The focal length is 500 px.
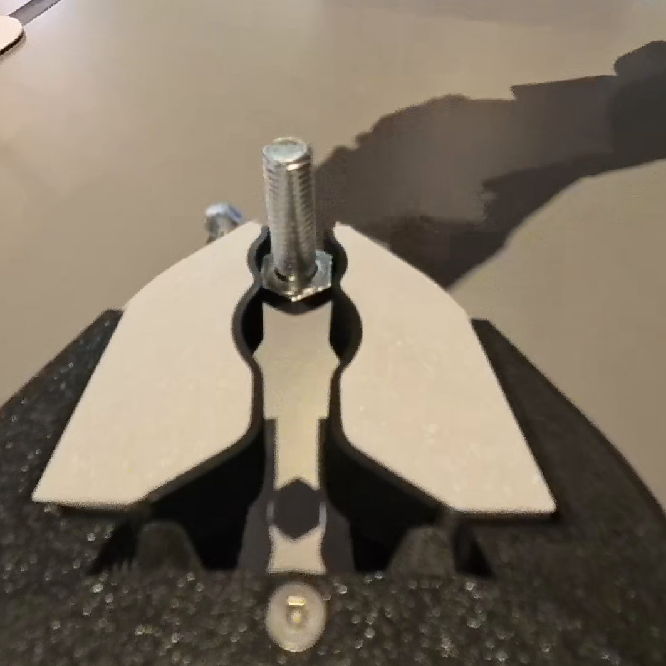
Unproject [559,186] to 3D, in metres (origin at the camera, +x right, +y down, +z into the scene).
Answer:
(0.119, -0.080, 0.267)

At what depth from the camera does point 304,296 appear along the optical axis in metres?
0.114

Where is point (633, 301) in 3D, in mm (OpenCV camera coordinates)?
(131, -17, 231)

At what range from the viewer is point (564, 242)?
248mm

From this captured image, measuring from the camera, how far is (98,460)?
0.069 meters

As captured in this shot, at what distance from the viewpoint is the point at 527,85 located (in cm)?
31.3

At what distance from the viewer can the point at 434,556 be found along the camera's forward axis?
0.205ft

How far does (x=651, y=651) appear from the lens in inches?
2.28

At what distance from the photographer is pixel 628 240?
24.9cm

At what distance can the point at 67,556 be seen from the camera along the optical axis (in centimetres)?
5.9

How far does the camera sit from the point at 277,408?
203mm
